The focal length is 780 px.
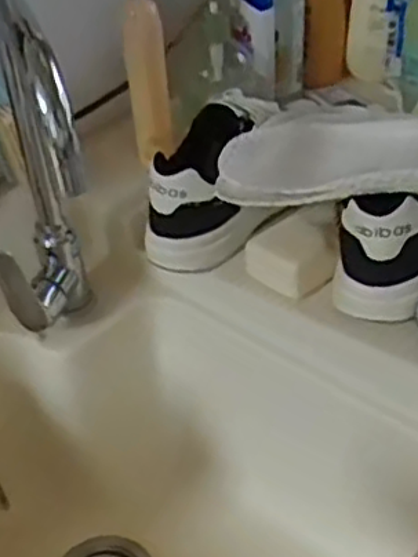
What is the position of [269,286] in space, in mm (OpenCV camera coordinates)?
(57, 8, 746)

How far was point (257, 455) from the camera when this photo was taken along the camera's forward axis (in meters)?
0.779

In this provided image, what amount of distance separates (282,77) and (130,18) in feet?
0.767

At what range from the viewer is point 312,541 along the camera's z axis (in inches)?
30.41

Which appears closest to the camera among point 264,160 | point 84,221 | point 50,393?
point 264,160

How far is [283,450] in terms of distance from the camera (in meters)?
0.758

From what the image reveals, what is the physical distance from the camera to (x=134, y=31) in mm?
816

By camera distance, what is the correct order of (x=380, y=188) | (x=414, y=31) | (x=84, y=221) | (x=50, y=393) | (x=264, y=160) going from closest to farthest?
(x=380, y=188)
(x=264, y=160)
(x=50, y=393)
(x=84, y=221)
(x=414, y=31)

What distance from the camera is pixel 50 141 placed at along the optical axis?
1.594 feet

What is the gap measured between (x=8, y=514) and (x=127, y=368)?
0.250 metres

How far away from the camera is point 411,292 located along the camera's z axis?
0.665m

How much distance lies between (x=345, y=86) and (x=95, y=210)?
0.394 meters

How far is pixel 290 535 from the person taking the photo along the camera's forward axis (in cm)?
78.6

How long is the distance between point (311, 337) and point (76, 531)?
1.278 ft

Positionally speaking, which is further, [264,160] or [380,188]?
[264,160]

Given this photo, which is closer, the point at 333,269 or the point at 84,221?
the point at 333,269

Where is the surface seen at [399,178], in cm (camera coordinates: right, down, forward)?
(14.7, -7.5, 62.2)

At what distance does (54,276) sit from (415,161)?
36.9cm

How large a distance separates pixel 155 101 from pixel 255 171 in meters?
0.204

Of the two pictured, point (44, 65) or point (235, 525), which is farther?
point (235, 525)

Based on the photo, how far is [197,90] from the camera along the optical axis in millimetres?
904

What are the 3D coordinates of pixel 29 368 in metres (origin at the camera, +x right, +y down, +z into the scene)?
(-0.180, 0.091, 0.780)

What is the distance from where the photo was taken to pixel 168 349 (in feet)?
2.707
